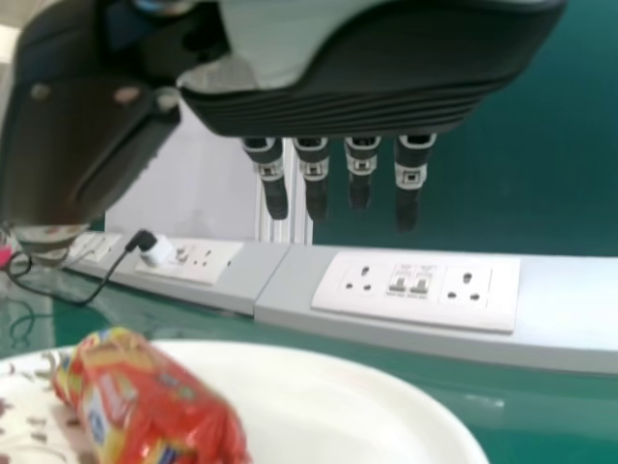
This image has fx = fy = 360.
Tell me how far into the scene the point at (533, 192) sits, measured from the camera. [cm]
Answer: About 37.1 cm
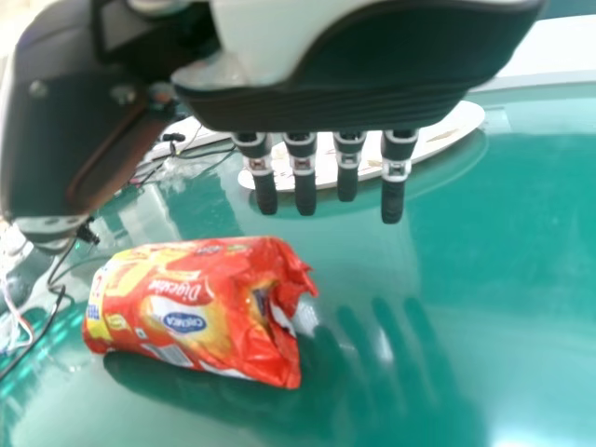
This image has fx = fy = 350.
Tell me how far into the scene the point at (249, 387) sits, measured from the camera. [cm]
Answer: About 15.1 cm
